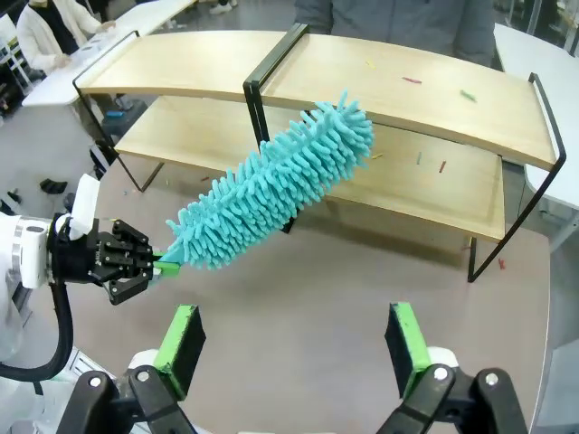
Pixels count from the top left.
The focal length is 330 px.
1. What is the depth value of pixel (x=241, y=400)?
Estimated at 0.511 m.
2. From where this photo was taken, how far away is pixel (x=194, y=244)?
Looks like 0.401 m.
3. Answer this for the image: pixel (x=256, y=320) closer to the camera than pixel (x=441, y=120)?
no
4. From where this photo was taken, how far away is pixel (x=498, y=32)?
1.118 m.
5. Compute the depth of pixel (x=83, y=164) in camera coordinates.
Pixel (x=83, y=164) sits about 2.146 m away.
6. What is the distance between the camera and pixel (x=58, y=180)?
Approximately 2.096 m.
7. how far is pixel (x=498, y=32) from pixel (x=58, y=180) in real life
Straight line: 3.016 m.
